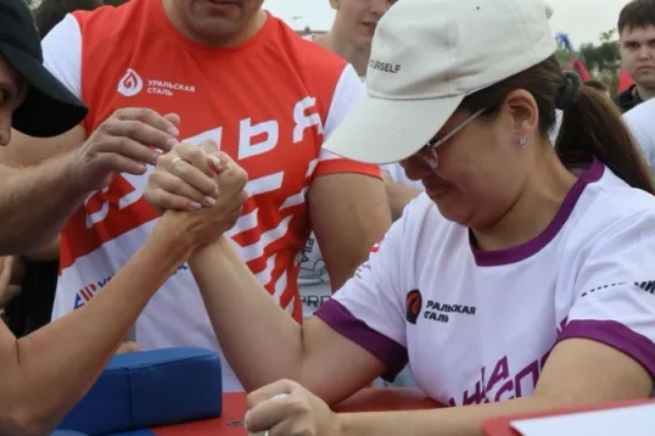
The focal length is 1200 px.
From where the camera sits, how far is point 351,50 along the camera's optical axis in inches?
178

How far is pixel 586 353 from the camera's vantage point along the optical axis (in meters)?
1.59

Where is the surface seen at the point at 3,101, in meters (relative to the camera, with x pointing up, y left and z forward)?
(0.19, 0.53, 1.95)

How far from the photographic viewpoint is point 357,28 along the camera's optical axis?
177 inches

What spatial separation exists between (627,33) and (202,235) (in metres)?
4.15

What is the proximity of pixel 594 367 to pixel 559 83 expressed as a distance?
503 mm

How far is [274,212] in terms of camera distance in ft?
8.48

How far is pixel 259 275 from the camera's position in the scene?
8.39ft

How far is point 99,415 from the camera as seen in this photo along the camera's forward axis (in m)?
2.08

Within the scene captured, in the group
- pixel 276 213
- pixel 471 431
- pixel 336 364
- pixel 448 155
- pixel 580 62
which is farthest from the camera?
pixel 580 62

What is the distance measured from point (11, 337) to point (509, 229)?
78 cm

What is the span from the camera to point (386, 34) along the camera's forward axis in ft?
6.05

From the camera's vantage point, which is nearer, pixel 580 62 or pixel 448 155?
pixel 448 155

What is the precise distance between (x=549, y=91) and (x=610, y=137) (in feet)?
0.53

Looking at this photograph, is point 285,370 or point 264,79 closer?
point 285,370

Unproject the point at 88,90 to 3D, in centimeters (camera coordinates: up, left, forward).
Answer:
(28, 53, 262)

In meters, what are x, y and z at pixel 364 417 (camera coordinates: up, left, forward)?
(-0.25, -0.05, 1.52)

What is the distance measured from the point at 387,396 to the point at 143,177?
0.75 metres

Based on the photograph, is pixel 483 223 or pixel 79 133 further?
pixel 79 133

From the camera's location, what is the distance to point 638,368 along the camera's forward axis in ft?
5.25

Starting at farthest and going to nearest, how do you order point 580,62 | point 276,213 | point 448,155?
point 580,62
point 276,213
point 448,155

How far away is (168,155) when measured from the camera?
2.10 metres

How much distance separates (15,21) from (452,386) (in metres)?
0.90
